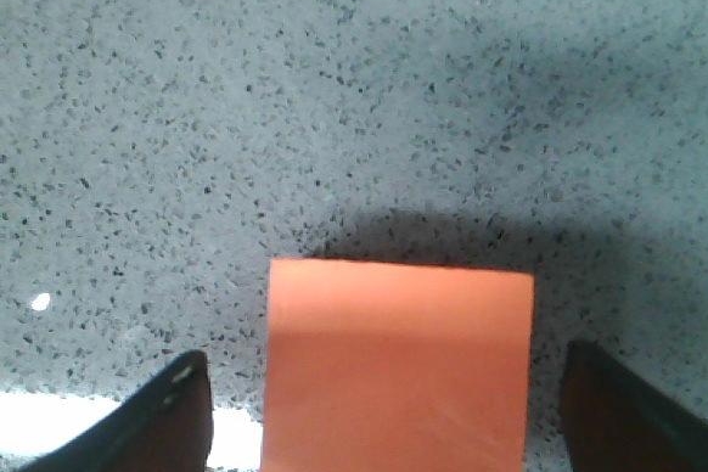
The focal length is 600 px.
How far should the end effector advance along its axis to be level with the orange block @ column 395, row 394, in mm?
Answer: 13 mm
